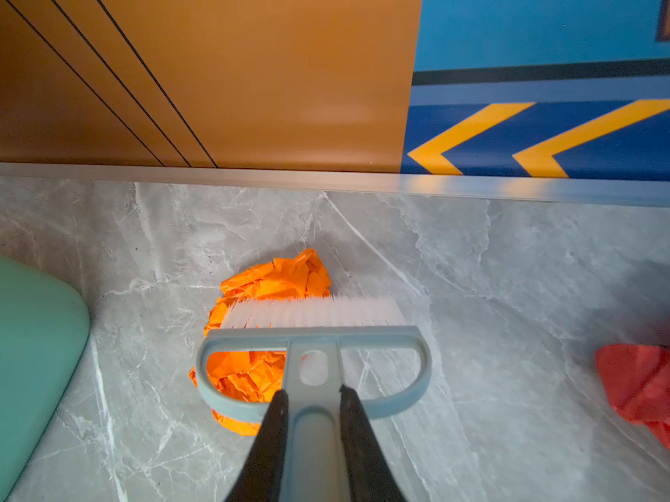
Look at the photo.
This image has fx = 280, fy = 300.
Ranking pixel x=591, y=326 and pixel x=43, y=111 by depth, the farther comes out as pixel x=43, y=111.
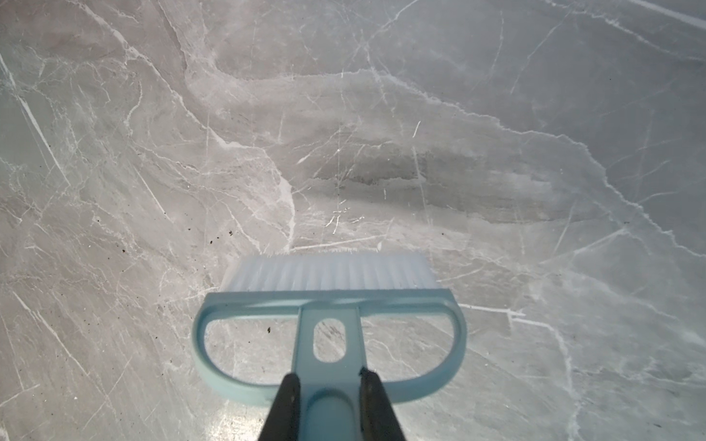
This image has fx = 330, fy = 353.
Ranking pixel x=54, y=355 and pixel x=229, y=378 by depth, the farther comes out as pixel x=54, y=355.
